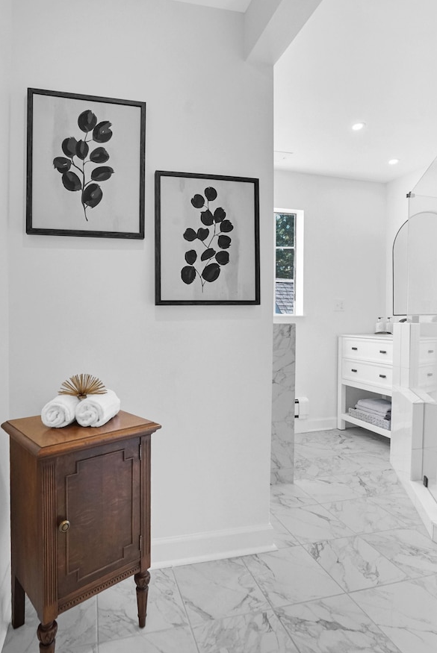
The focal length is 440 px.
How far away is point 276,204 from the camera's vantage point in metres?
4.24

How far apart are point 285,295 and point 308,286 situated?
23cm

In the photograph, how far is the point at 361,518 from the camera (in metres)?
2.44

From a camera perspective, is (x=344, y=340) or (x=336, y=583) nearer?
(x=336, y=583)

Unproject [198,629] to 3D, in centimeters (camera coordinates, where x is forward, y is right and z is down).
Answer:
(155, -7, 107)

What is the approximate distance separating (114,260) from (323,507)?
1844 mm

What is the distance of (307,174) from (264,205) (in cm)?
249

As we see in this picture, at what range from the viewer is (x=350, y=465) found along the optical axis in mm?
3349

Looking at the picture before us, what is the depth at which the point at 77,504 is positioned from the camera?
1.36m

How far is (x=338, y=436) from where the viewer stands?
414 cm

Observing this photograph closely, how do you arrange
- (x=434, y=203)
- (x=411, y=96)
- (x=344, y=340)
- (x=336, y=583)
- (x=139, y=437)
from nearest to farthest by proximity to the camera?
(x=139, y=437) → (x=336, y=583) → (x=434, y=203) → (x=411, y=96) → (x=344, y=340)

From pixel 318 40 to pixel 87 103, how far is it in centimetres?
129

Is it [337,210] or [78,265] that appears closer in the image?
[78,265]

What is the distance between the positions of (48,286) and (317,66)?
1975 millimetres

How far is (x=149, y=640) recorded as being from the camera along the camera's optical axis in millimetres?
1492

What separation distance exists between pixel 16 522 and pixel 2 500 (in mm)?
223

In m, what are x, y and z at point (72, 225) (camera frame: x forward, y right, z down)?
(1.84, -0.60, -0.41)

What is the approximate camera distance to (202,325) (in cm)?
203

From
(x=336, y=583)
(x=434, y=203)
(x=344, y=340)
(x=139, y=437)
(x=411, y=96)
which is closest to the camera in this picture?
(x=139, y=437)

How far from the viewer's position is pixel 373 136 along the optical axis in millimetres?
3488

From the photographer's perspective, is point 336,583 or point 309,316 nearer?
point 336,583

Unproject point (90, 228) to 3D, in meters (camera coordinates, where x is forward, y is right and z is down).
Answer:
(1.86, -0.54, -0.41)

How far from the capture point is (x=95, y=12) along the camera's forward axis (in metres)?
1.89
